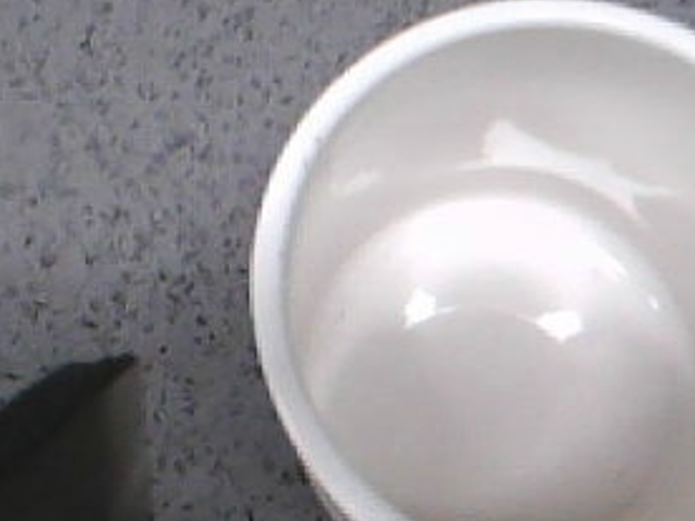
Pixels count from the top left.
Query: I need to know if the spot at pixel <202, 487> is closer than 17 centimetres to the camera.
Result: No
Query: How far is the spot at pixel <175, 275> from the spot at pixel <396, 373>? Use a full sentence.
Result: The 3D distance between the spot at pixel <175, 275> and the spot at pixel <396, 373> comes to 5.1 centimetres.
Query: How much distance separates the camera from the spot at pixel <318, 49>? Use a full sentence.
Result: The camera's distance to the spot at pixel <318, 49> comes out to 28.2 centimetres.
Query: Length of the straight line joining the spot at pixel <11, 285> and the spot at pixel <416, 227>? Use a full sentence.
Result: The spot at pixel <416, 227> lies at a distance from the spot at pixel <11, 285> of about 8.3 centimetres.
Query: In this picture, how far from the camera is the spot at pixel <396, 373>? Use a full sentence.
Result: In camera coordinates, the spot at pixel <396, 373> has a depth of 25.9 centimetres.
